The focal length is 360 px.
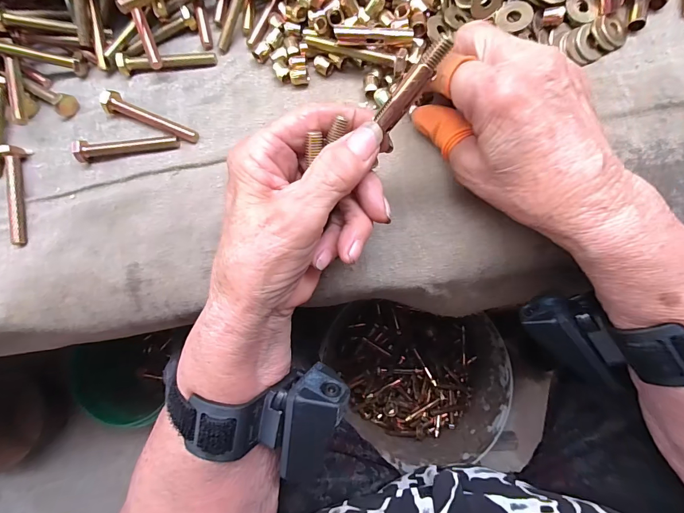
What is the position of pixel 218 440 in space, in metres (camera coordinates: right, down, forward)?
(-0.064, 0.095, 0.183)

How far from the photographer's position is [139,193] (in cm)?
22.6

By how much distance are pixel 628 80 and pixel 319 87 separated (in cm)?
18.7

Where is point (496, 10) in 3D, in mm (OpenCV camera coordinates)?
(97, -155, 224)

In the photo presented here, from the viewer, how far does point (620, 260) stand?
162 millimetres

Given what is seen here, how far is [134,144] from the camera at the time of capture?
0.790 feet

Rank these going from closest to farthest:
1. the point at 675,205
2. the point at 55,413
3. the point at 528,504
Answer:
the point at 675,205 < the point at 528,504 < the point at 55,413

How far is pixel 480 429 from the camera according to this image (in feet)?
1.60

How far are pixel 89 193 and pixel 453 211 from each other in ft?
0.76

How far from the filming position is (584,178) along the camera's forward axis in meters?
0.16

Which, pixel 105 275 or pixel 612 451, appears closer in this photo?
pixel 105 275

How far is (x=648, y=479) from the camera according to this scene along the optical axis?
24.4 cm

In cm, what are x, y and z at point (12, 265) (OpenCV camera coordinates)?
(-20.9, 0.6, 22.5)

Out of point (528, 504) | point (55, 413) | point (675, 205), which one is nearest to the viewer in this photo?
point (675, 205)

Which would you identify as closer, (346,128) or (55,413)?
(346,128)

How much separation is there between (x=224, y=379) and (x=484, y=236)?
0.16 metres

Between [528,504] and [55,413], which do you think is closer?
[528,504]

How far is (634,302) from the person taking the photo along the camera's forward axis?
168mm

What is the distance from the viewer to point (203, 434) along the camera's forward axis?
184 millimetres

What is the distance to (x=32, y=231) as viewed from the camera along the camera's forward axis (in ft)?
0.76

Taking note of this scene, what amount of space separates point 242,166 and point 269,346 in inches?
3.83

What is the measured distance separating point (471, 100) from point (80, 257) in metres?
0.24

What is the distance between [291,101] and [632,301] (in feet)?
0.73
